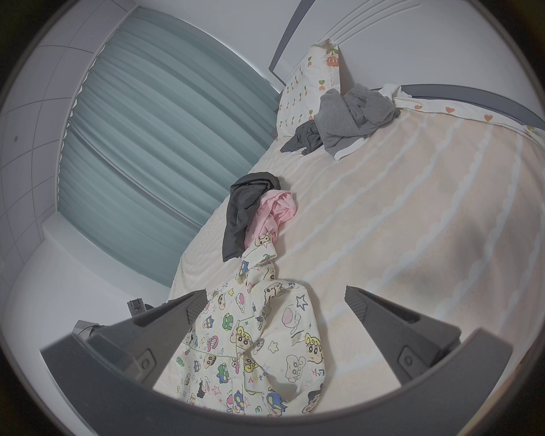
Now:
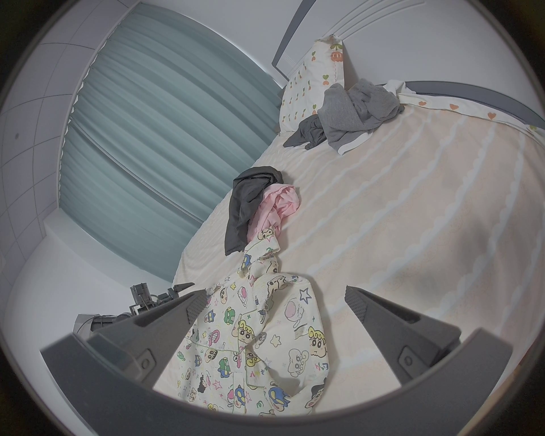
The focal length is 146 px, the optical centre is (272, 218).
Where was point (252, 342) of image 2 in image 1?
[250, 348]
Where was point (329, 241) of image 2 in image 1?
[325, 247]
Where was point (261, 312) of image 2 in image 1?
[258, 318]
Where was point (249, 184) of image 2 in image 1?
[246, 191]
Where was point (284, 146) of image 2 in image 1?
[281, 151]
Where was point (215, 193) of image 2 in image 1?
[213, 197]
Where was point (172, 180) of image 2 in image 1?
[170, 185]
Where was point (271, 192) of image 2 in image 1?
[268, 198]
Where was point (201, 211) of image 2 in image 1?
[200, 216]
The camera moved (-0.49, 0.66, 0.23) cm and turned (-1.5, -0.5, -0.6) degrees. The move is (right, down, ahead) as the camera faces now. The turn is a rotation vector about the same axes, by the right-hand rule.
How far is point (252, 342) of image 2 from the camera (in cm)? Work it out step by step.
Same point in image 1: (250, 348)
Lens distortion: too large to triangulate
Depth: about 23.6 cm
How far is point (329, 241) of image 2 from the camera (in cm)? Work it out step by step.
Same point in image 1: (325, 247)
Lens distortion: small
Corrected for the turn = (325, 247) rotated by (1.5, 0.5, 0.6) degrees = (326, 244)
Shift in x = 326 - 329 = -3 px, too small to triangulate
Depth: about 25.6 cm
